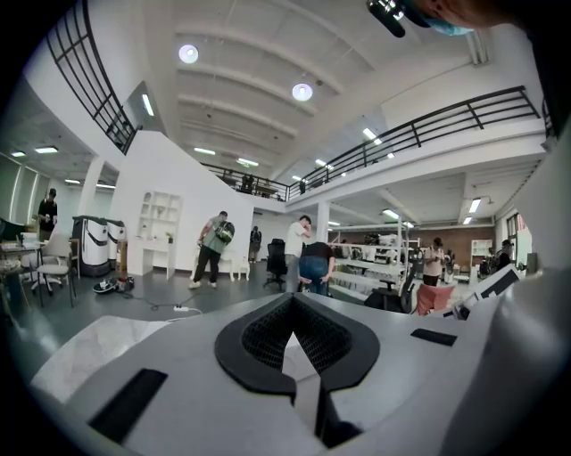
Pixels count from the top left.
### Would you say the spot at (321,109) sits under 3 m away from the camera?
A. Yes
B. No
B

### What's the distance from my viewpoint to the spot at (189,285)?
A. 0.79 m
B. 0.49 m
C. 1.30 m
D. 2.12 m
D

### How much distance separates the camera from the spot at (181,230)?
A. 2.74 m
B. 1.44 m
A

